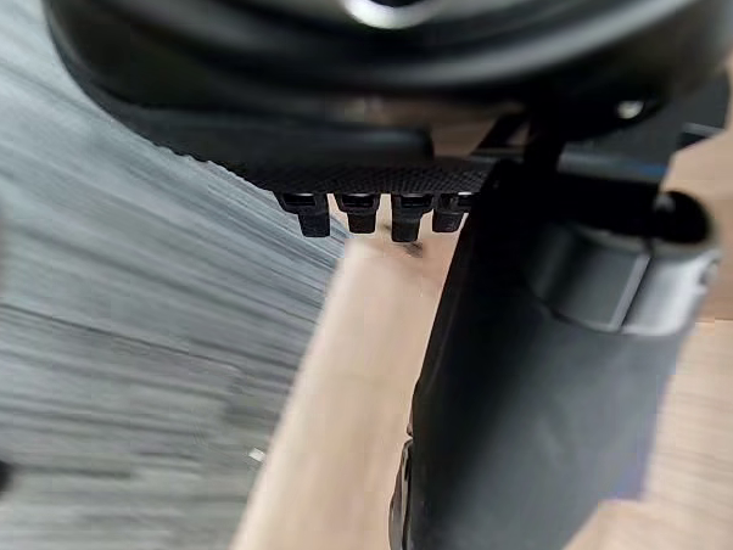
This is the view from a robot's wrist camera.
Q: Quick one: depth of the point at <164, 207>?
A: 0.57 m
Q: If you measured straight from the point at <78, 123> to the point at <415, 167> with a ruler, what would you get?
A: 0.62 m
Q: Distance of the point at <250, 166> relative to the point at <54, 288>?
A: 0.58 m
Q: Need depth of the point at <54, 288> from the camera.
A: 0.49 m
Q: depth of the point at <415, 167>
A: 0.06 m
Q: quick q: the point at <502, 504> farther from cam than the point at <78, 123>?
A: no
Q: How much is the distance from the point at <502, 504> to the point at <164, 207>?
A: 0.63 m
